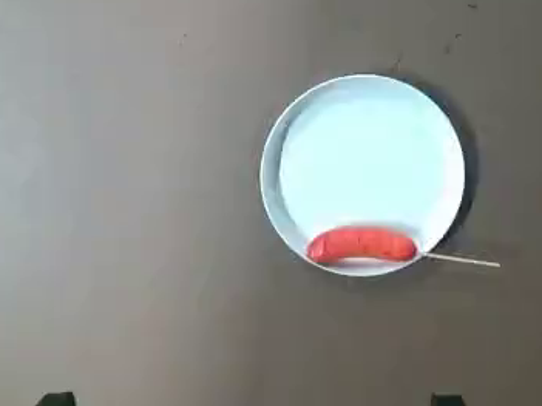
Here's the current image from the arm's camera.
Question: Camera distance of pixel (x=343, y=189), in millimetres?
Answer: 554 millimetres

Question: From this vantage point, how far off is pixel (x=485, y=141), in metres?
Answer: 0.538 metres

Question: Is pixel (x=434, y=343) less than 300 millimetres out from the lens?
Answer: no

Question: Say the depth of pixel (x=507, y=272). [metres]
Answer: 0.557 metres

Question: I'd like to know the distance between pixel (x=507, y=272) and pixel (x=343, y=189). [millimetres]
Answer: 174 millimetres

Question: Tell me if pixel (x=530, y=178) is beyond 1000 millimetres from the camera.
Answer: no

